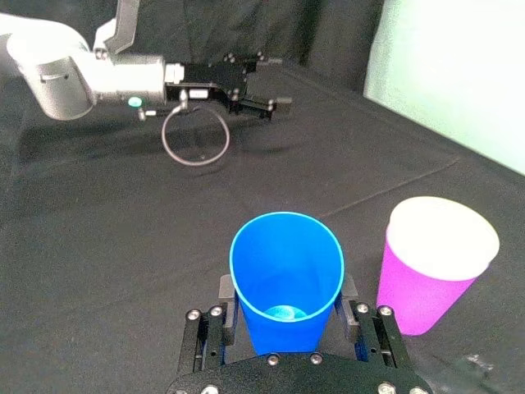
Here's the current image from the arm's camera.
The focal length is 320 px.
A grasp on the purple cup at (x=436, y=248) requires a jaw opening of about 6.1 cm.
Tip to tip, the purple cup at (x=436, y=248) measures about 9.7 cm.
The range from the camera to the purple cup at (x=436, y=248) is 19.8 cm.
